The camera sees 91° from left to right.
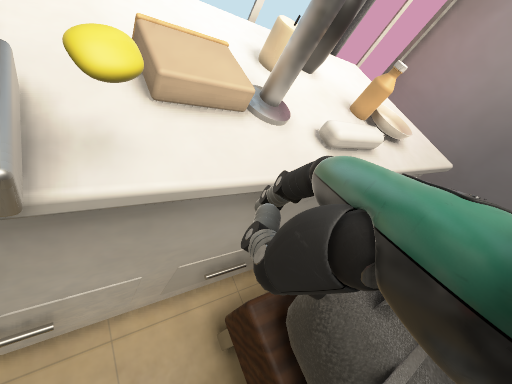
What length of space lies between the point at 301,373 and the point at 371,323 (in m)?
0.29

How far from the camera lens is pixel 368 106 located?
77.9 centimetres

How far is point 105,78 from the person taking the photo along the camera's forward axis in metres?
0.17

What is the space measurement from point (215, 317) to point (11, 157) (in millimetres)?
987

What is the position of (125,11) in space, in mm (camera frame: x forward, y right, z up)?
(523, -269, 373)

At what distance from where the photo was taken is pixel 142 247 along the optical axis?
0.51m

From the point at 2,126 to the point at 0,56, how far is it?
0.308 ft

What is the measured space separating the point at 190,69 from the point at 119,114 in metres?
0.13

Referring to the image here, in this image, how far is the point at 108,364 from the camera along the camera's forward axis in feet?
2.60

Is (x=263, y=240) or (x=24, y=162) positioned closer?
(x=263, y=240)

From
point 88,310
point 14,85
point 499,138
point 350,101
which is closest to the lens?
point 14,85

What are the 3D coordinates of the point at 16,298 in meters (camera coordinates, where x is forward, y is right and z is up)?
(0.465, -0.439, -0.195)

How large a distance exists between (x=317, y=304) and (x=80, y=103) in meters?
0.64

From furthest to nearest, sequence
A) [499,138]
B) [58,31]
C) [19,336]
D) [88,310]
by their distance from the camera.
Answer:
[499,138], [88,310], [19,336], [58,31]

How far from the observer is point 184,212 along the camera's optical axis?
46.6 centimetres

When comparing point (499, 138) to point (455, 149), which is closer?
point (499, 138)

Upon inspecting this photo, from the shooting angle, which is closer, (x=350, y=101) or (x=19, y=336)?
(x=19, y=336)

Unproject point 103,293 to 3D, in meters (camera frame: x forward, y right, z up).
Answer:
(0.626, -0.376, -0.251)

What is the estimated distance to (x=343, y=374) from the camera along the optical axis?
1.865 ft

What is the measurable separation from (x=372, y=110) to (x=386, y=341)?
0.64 metres

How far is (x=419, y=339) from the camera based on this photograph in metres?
0.07

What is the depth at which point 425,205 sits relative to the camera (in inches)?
3.06

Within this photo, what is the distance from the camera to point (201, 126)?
0.41m
